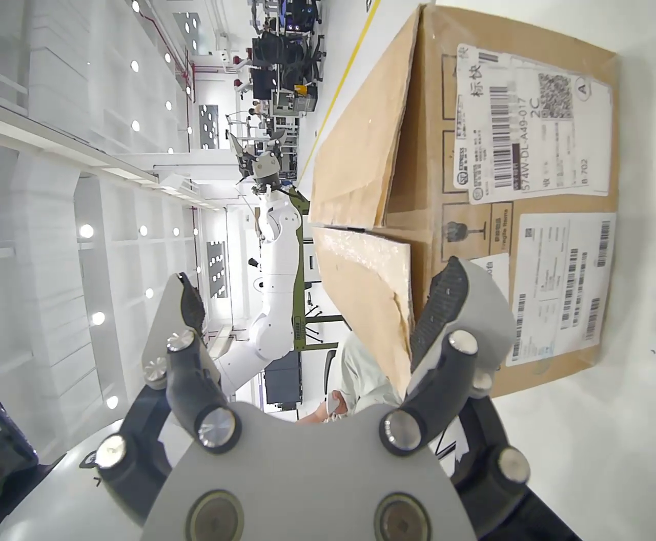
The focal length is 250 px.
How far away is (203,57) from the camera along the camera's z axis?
5.894m

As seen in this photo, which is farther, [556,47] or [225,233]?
[225,233]

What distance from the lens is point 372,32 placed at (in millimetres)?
1763

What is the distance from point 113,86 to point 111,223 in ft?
8.831

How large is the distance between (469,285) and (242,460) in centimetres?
8.3

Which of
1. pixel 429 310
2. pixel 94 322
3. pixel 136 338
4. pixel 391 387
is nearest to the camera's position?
pixel 429 310

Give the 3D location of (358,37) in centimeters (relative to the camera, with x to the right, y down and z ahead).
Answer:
(34.2, -197.7, 202.1)

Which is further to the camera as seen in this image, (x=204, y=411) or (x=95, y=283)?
(x=95, y=283)

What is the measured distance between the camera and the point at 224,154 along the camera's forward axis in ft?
19.624

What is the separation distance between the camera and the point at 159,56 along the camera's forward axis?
5446 millimetres

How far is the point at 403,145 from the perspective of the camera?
0.466 feet

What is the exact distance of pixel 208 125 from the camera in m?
6.396

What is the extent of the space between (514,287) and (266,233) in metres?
0.545

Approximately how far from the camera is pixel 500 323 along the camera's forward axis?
0.077 m

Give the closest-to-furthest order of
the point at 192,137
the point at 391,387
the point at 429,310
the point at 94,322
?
the point at 429,310, the point at 391,387, the point at 94,322, the point at 192,137

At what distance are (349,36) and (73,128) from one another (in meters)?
4.729

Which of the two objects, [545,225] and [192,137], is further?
[192,137]

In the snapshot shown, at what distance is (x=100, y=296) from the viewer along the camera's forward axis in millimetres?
4619

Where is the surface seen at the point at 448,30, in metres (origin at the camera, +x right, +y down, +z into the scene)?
(0.065, -0.117, 0.112)

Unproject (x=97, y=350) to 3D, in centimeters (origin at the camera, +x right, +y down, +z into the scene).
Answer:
(-445.5, 177.8, 464.0)

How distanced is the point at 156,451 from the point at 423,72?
187 mm

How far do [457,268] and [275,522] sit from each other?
0.299 feet

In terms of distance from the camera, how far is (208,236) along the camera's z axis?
7.397 meters
